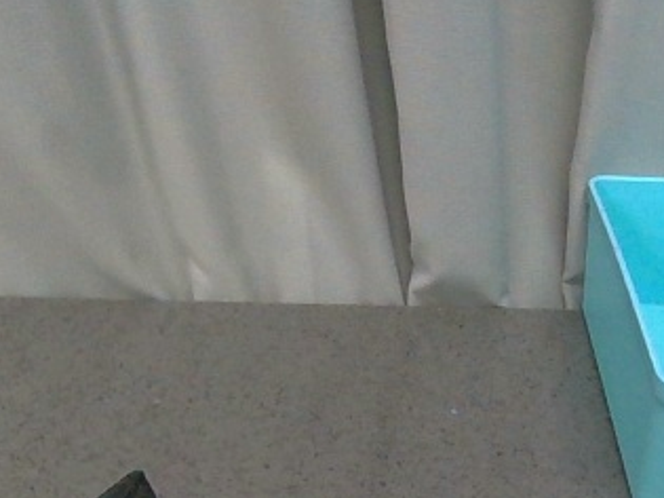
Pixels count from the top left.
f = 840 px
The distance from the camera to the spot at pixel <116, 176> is 61.7 centimeters.
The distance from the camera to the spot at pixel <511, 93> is 56.0 centimeters.
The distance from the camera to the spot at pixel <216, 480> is 47.4 centimeters.
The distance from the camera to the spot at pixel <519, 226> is 61.0 centimeters.
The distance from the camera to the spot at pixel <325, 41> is 54.2 centimeters.
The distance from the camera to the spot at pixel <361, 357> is 57.6 centimeters.
